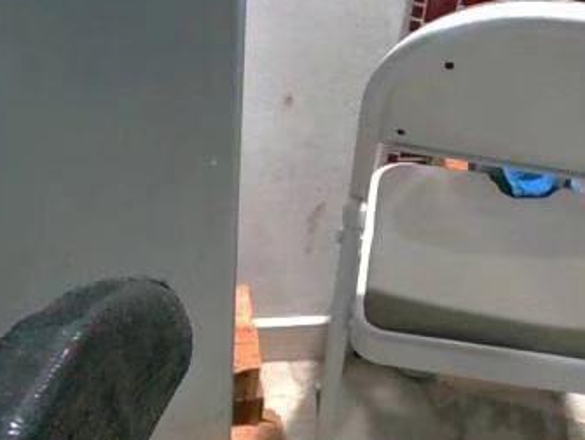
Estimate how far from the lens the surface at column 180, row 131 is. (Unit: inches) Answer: Around 21.4 inches.
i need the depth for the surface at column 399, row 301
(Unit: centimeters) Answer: Its depth is about 78.0 centimeters.
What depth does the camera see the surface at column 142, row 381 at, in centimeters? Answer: 8.8 centimeters.
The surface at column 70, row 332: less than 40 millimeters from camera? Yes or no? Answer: No
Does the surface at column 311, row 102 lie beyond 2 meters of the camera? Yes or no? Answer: No
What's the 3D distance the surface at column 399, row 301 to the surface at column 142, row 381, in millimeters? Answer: I'd say 709 millimeters.
